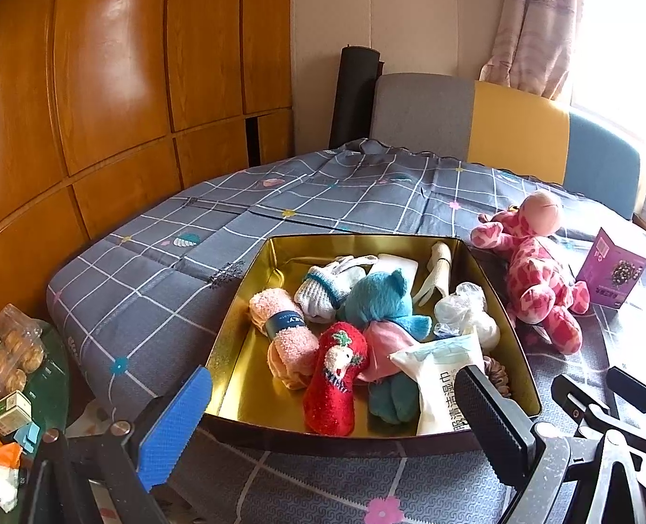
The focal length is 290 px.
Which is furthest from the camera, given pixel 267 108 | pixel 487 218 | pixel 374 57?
pixel 267 108

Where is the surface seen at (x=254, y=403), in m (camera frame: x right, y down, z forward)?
(-0.065, 0.130, 0.240)

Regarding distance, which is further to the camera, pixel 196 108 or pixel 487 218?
pixel 196 108

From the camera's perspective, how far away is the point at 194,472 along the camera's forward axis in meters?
0.178

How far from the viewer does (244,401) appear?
0.793ft

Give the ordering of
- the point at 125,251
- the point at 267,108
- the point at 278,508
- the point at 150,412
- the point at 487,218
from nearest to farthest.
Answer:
1. the point at 150,412
2. the point at 278,508
3. the point at 487,218
4. the point at 125,251
5. the point at 267,108

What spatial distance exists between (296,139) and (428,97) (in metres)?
0.767

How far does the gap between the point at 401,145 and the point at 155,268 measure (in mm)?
914

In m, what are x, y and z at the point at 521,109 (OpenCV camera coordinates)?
(0.685, -0.555, 0.738)

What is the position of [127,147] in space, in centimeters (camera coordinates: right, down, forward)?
(-56.9, -34.1, 65.6)

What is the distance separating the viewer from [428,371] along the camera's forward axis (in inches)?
7.80

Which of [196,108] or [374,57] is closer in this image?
[196,108]

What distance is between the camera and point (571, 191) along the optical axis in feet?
2.372

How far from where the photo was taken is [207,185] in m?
0.764

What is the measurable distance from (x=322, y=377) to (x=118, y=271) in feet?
1.439

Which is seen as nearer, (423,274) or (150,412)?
(150,412)

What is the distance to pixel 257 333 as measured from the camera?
31.2 cm

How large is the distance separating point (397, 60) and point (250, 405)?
1358mm

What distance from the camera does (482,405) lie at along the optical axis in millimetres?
77

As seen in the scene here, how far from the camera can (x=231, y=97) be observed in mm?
973

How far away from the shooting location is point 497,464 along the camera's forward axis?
0.197 feet

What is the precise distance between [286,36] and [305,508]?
164.0 centimetres

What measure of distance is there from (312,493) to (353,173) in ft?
2.520
